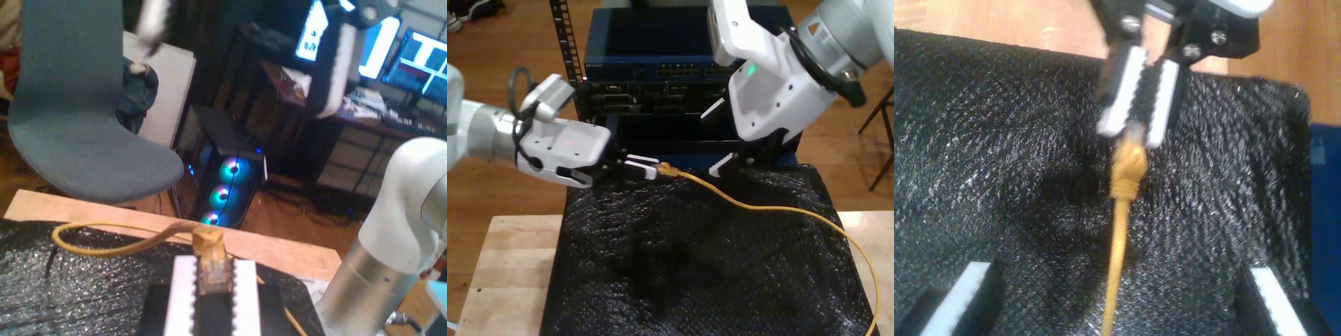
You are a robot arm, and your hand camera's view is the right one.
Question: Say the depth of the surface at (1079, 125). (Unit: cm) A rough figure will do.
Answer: 48 cm.

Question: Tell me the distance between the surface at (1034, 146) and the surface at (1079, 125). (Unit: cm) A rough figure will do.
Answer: 6 cm.

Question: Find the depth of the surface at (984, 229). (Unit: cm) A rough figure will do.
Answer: 44 cm.

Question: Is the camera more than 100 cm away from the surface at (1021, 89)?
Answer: No.

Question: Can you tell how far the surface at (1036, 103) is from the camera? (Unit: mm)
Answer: 477 mm.

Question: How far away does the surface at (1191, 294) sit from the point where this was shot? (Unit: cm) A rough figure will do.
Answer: 46 cm.

